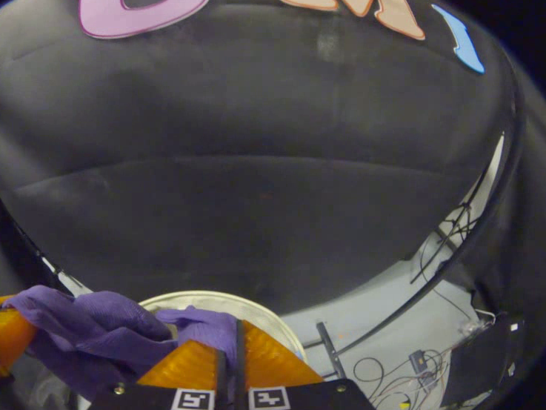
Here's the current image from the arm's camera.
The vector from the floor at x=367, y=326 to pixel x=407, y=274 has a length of 0.43 m.
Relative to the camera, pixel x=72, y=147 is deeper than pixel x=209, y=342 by 0.21 m.
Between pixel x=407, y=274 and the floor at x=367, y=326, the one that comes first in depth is the floor at x=367, y=326.
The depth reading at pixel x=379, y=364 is 0.77 m.
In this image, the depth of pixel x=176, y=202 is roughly 0.44 m.
